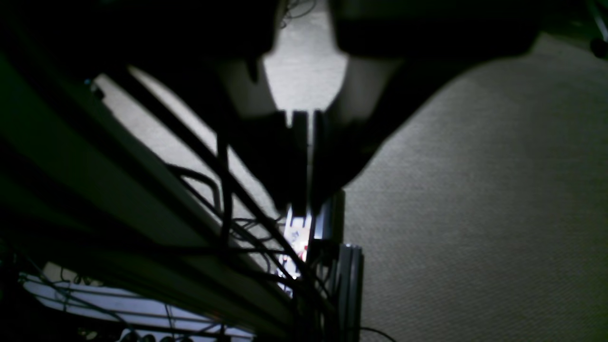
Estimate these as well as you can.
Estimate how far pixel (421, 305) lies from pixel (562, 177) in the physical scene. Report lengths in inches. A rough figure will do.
20 in
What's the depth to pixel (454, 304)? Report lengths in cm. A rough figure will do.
52 cm
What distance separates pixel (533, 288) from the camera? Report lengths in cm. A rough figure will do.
51 cm
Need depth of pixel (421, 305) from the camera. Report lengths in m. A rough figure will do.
0.53 m
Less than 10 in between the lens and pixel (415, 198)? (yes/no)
no
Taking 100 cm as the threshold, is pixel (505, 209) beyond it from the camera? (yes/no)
no
